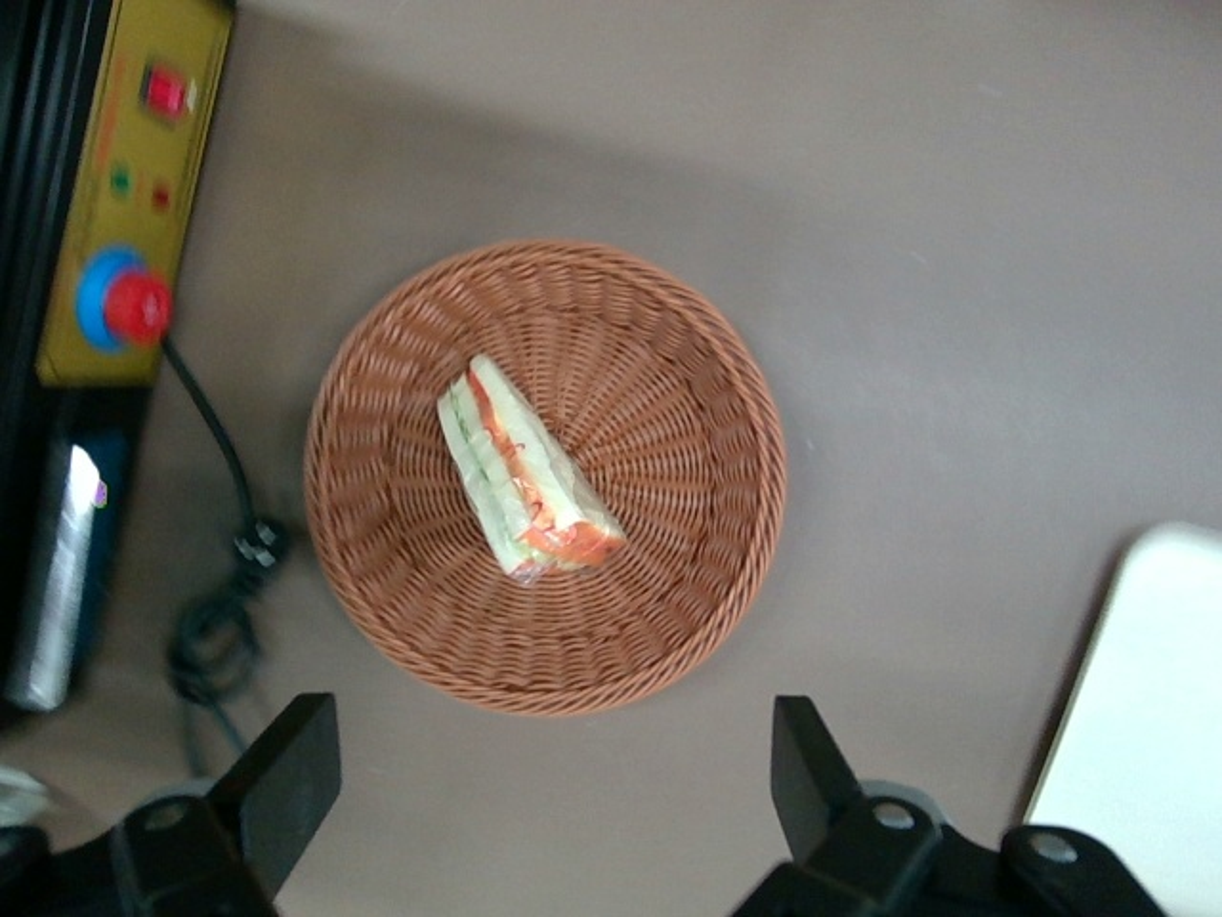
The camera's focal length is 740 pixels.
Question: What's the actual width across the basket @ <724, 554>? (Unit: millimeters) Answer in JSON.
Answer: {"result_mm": 291}

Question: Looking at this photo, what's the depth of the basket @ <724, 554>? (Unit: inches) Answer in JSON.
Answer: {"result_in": 18.5}

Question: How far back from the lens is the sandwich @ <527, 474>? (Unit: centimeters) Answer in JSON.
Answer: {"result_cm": 39.4}

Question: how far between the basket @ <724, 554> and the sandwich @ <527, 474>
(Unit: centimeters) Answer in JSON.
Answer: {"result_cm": 14.8}

